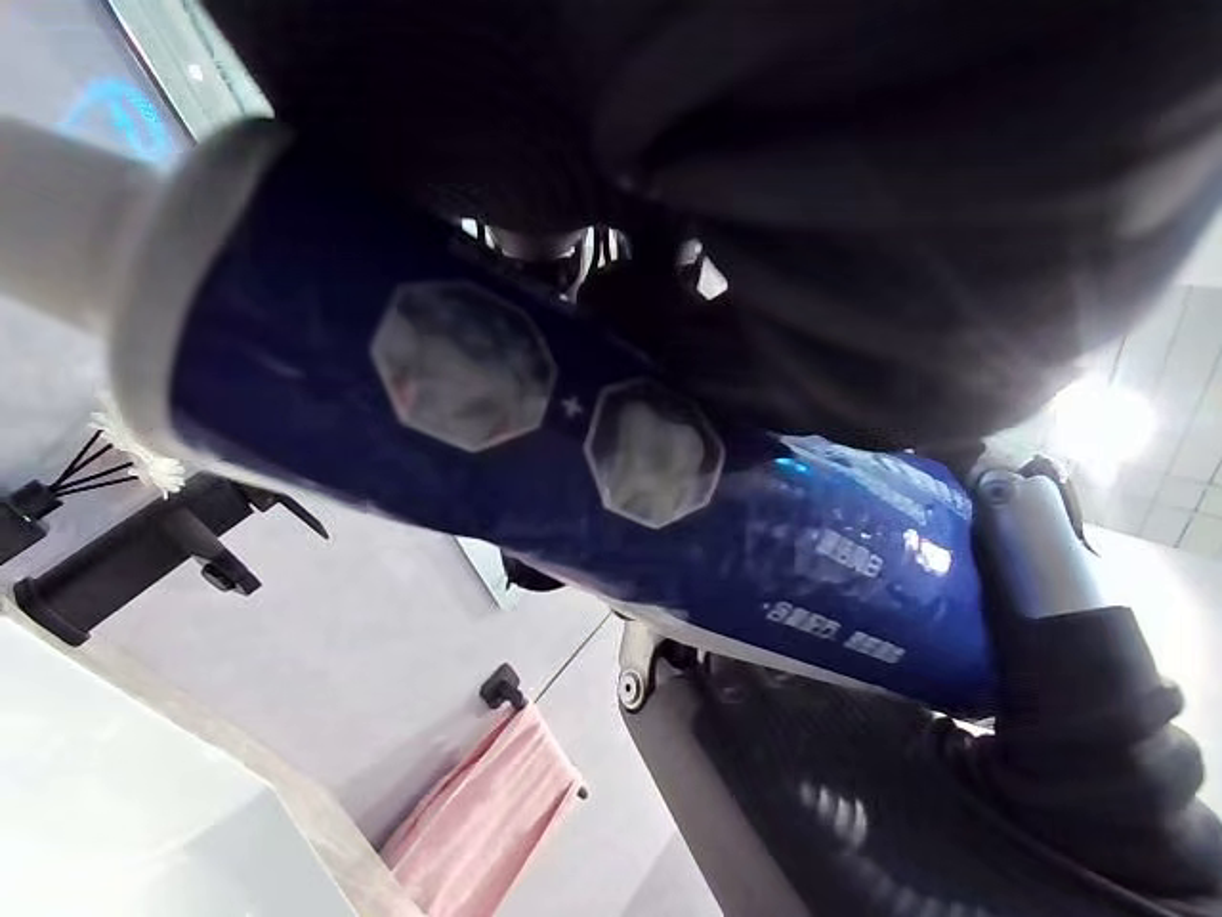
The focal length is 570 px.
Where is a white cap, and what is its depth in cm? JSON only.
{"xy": [73, 199], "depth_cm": 5.6}
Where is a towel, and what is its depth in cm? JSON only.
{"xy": [461, 851], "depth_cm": 78.8}
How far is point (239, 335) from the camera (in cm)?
5.6
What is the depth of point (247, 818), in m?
0.447
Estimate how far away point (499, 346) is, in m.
0.061
